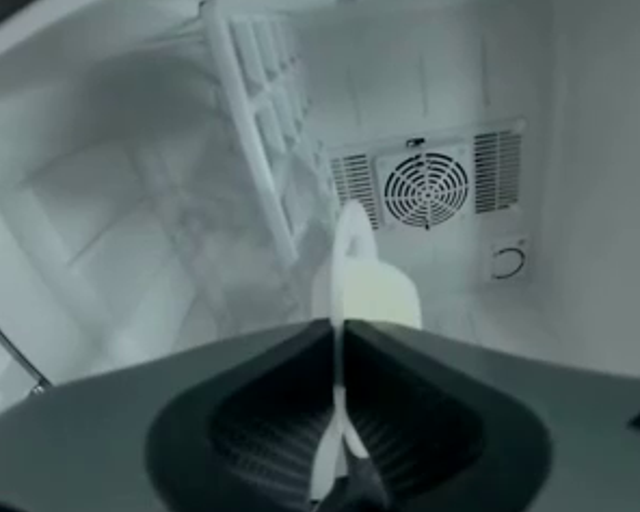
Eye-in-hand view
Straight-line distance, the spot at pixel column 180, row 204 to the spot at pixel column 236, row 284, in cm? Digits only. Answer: 12.1
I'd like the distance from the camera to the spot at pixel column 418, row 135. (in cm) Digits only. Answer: 26.2
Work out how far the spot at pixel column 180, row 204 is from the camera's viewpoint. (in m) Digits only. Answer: 0.316
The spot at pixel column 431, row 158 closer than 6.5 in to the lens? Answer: No.
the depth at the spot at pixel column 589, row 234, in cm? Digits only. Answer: 24.2
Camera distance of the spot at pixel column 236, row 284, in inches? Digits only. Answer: 15.5
